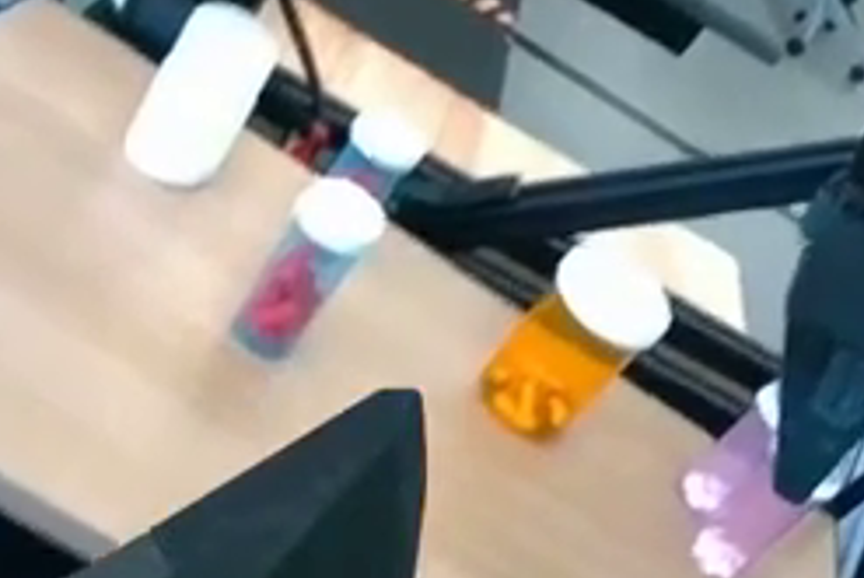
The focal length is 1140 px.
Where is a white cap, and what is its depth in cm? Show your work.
Location: (613, 296)
Edges: (569, 253), (655, 339)
Size in the image = sqrt((655 - 569)^2 + (339 - 253)^2) = 122 px
Physical size ≈ 4.4 cm
Depth = focal length * physical size / size in the image = 1140 * 4.4 / 122 = 41.1 cm
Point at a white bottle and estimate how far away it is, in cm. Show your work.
Location: (218, 68)
Edges: (160, 179), (243, 12)
Size in the image = sqrt((243 - 160)^2 + (179 - 12)^2) = 186 px
Physical size ≈ 6.6 cm
Depth = focal length * physical size / size in the image = 1140 * 6.6 / 186 = 40.5 cm
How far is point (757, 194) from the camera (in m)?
0.503
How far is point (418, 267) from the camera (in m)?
0.460
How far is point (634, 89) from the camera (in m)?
2.895
